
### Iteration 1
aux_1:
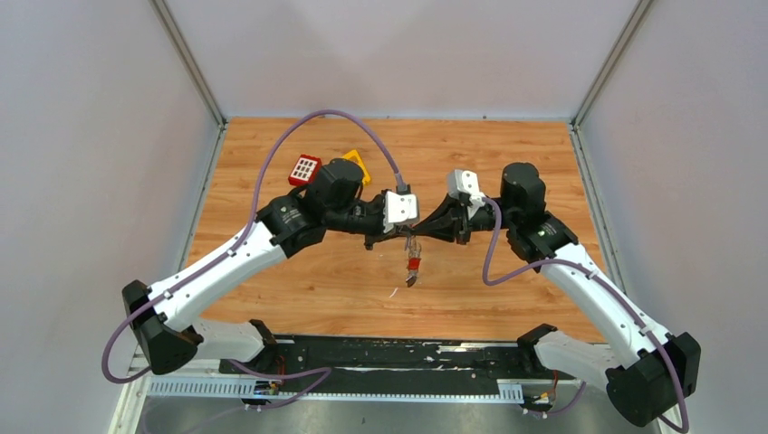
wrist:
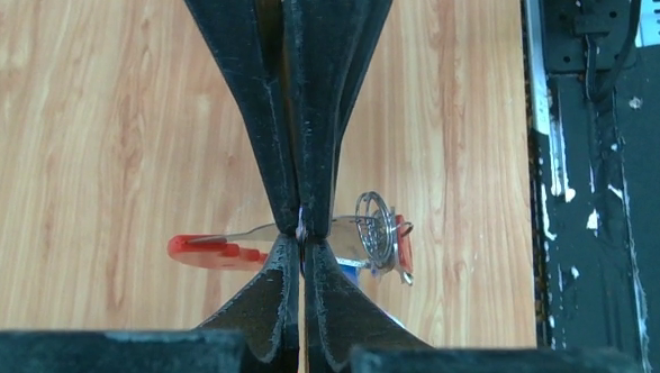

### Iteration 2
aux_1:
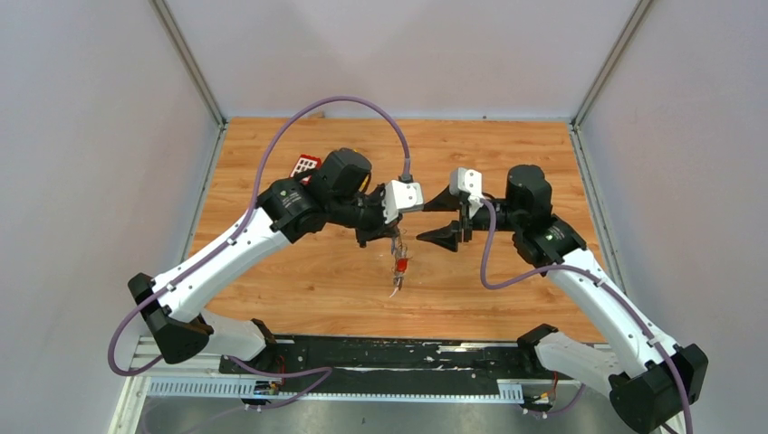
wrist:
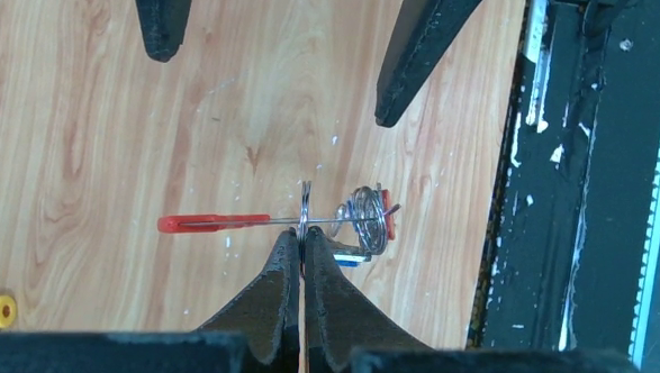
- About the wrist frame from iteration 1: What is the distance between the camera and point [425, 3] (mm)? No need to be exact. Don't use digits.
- four hundred sixty millimetres
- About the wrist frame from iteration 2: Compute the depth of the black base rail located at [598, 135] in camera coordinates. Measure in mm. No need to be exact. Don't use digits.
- four hundred ten millimetres
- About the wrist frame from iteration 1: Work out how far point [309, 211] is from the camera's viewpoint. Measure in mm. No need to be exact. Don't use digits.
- one hundred twenty-three millimetres
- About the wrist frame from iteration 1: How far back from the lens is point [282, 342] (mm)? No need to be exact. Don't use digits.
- seventy-two millimetres
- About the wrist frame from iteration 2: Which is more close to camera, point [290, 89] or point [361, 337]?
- point [361, 337]
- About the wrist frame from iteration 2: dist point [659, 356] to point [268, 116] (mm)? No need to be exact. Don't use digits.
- three hundred seventy-eight millimetres
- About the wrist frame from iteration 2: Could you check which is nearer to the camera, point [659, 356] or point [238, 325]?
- point [238, 325]
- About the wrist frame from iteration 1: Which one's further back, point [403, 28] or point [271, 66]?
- point [403, 28]
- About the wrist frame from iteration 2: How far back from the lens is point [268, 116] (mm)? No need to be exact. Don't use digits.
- four hundred fifteen millimetres
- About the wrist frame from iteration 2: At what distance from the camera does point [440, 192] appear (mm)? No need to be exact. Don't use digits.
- four hundred thirteen millimetres
